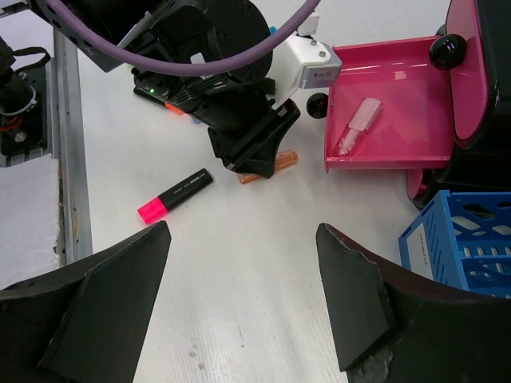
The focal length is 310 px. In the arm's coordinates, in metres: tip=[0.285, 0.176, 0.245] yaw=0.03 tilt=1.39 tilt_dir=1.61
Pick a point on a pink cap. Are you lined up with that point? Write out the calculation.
Pink cap: at (153, 211)
Going straight down, the gripper lands at: (267, 308)
Gap right in the picture ≈ -0.145 m
Gap up in the picture ≈ 0.118 m
Picture right, in the arm's axes = (cos(yaw), sin(yaw)) = (cos(0.03), sin(0.03)) = (1.000, 0.030)
Picture up, in the arm's axes = (-sin(yaw), cos(yaw)) = (-0.030, 1.000)
Move = gap right * picture right + gap up * picture up = -0.145 * (1.000, 0.030) + 0.118 * (-0.030, 1.000) = (-0.149, 0.114) m
Target = tip + move = (0.285, 0.176) + (-0.149, 0.114) = (0.136, 0.290) m
Distance to move = sqrt((-0.149)^2 + 0.114^2) = 0.188 m
Lined up (within 0.02 m)? 0.188 >= 0.02, so no
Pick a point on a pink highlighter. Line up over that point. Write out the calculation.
Pink highlighter: at (368, 113)
Going straight down, the gripper lands at: (267, 308)
Gap right in the picture ≈ 0.122 m
Gap up in the picture ≈ 0.198 m
Picture right, in the arm's axes = (cos(yaw), sin(yaw)) = (cos(0.03), sin(0.03)) = (1.000, 0.030)
Picture up, in the arm's axes = (-sin(yaw), cos(yaw)) = (-0.030, 1.000)
Move = gap right * picture right + gap up * picture up = 0.122 * (1.000, 0.030) + 0.198 * (-0.030, 1.000) = (0.116, 0.202) m
Target = tip + move = (0.285, 0.176) + (0.116, 0.202) = (0.401, 0.378) m
Distance to move = sqrt(0.116^2 + 0.202^2) = 0.233 m
Already lined up (within 0.02 m)? 0.233 >= 0.02, so no
